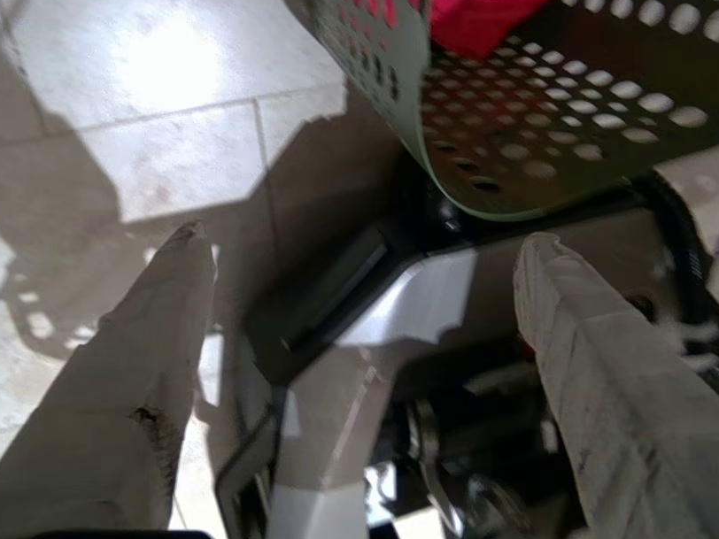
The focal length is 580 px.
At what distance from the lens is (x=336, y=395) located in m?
0.485

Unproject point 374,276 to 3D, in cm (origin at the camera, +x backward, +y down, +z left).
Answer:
(-45.4, 0.5, -1.1)

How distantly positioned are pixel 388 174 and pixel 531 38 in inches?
7.92

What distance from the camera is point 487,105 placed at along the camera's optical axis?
19.04 inches

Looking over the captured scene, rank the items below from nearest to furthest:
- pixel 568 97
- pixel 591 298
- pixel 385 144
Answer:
pixel 591 298 → pixel 568 97 → pixel 385 144

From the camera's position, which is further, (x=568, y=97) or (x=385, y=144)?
(x=385, y=144)

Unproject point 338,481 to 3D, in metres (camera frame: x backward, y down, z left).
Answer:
(-0.520, 0.194, 0.020)

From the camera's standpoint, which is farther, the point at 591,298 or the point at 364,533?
the point at 364,533

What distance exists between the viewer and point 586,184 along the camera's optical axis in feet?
1.256

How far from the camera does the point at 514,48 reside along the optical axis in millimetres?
548

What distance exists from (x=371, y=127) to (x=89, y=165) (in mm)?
294

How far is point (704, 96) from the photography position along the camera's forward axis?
0.417m

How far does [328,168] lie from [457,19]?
0.652ft

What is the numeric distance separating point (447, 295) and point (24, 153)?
40.9cm

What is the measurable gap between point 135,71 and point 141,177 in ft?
0.343

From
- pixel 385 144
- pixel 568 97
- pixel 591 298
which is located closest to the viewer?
pixel 591 298

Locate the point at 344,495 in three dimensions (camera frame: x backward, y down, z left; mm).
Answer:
(-529, 209, 16)

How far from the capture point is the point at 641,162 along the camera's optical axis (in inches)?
15.61

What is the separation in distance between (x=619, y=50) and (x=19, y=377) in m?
0.686

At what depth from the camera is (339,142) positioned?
0.624 metres

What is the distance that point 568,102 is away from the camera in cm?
46.8

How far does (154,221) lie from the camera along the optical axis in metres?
0.596

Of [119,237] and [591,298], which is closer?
[591,298]
